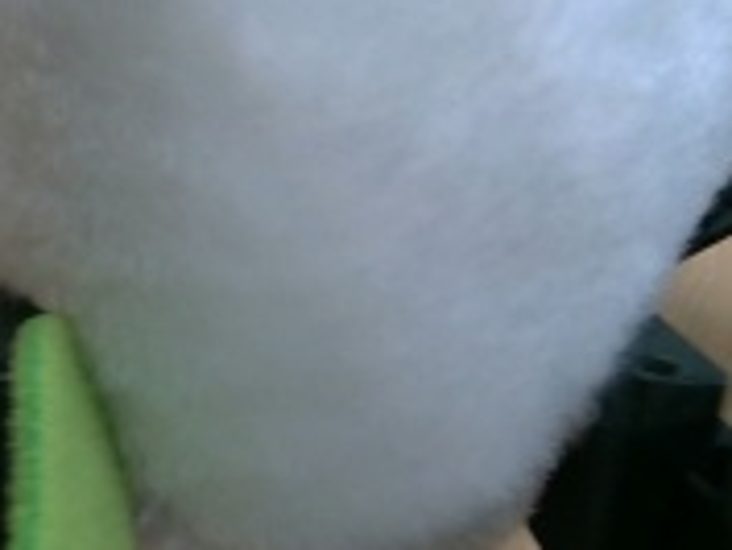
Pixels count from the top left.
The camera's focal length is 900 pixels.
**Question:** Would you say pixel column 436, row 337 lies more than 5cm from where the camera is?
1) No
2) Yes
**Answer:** 2

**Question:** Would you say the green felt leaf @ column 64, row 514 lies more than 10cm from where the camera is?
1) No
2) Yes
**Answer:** 1

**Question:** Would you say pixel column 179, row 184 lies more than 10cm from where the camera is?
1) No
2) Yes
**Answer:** 1

